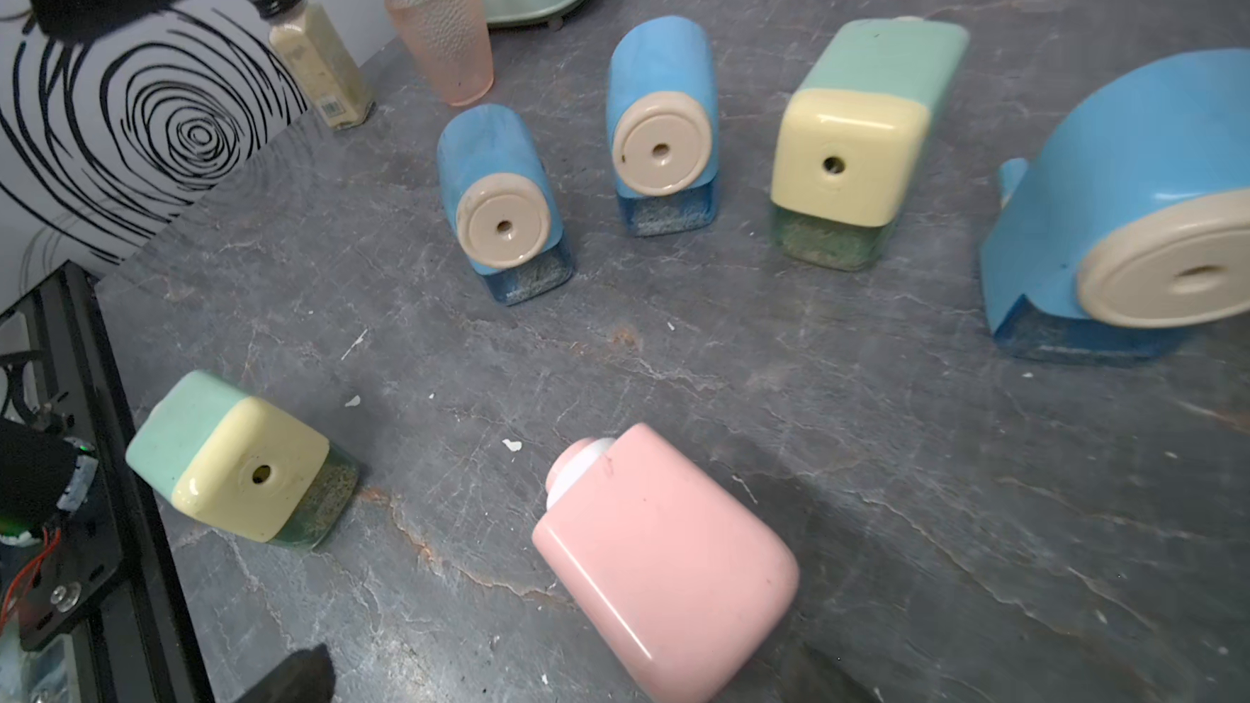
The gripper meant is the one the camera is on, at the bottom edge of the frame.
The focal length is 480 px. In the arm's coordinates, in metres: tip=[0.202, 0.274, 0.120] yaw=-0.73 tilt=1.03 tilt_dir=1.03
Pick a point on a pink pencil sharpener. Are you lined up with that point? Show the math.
Pink pencil sharpener: at (665, 567)
Spot straight below the gripper: (643, 689)
Offset right in the image ~ 0.019 m
Offset up in the image ~ 0.025 m
Image right, in the arm's axes = (cos(yaw), sin(yaw)) = (cos(-0.73), sin(-0.73)) = (0.745, -0.667)
Image up, in the arm's axes = (-sin(yaw), cos(yaw)) = (0.667, 0.745)
Move = offset right * image right + offset up * image up = 0.019 * (0.745, -0.667) + 0.025 * (0.667, 0.745) = (0.031, 0.006) m
Target = tip + move = (0.202, 0.274) + (0.031, 0.006) = (0.233, 0.280) m
Length of the move = sqrt(0.031**2 + 0.006**2) = 0.032 m
Lined up (within 0.02 m)? 0.032 >= 0.02, so no
